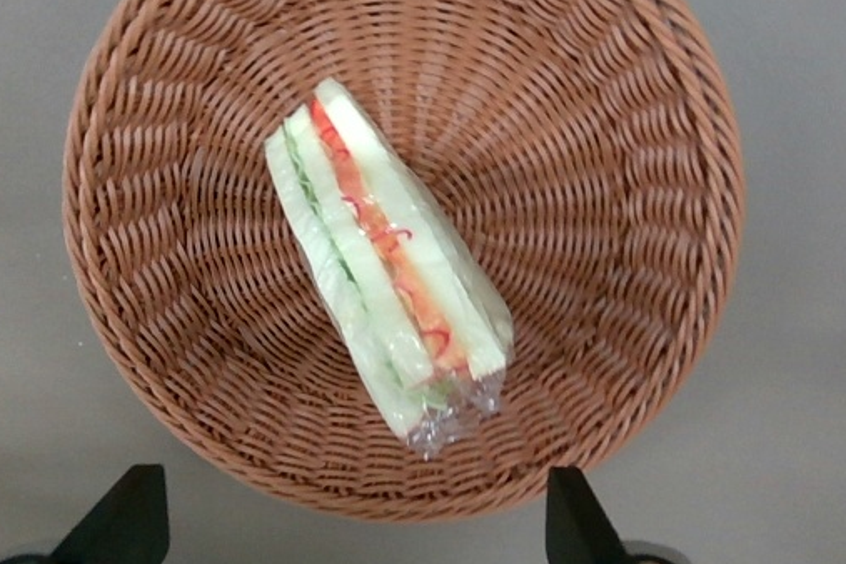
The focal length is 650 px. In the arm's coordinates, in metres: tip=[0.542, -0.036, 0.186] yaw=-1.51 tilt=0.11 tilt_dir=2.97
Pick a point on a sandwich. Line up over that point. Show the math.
Sandwich: pixel (389, 269)
Where the gripper would land: (378, 369)
Offset right in the image ≈ 0.003 m
Offset up in the image ≈ 0.030 m
Image right, in the arm's axes = (cos(yaw), sin(yaw)) = (cos(-1.51), sin(-1.51)) = (0.061, -0.998)
Image up, in the arm's axes = (-sin(yaw), cos(yaw)) = (0.998, 0.061)
Move = offset right × image right + offset up × image up = 0.003 × (0.061, -0.998) + 0.030 × (0.998, 0.061) = (0.030, -0.001) m
Goal = tip + move = (0.542, -0.036) + (0.030, -0.001) = (0.572, -0.037) m
Distance to move = √(0.030² + (-0.001)²) = 0.030 m
Lined up to begin with (within 0.02 m)? 0.030 ≥ 0.02, so no
